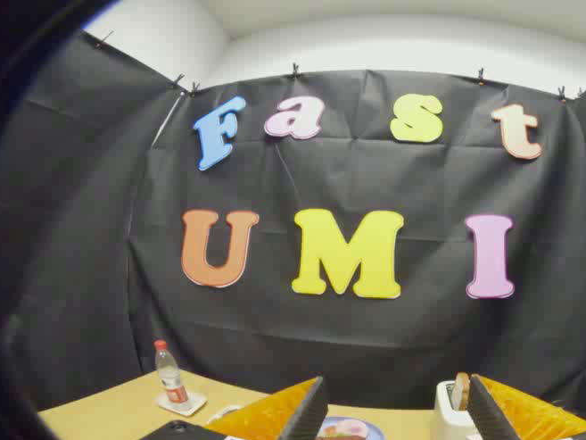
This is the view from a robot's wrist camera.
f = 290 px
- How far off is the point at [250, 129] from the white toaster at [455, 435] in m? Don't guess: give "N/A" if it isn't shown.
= 1.301
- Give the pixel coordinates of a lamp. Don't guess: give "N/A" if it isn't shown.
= N/A
